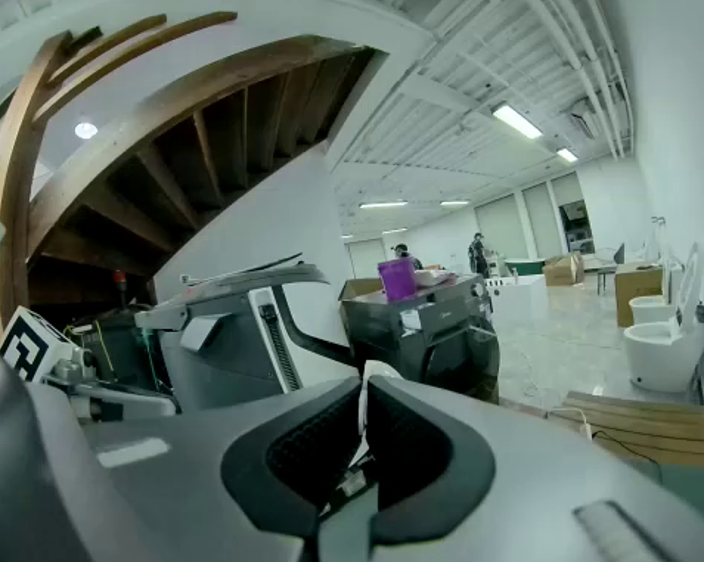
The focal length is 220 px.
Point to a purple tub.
(396,281)

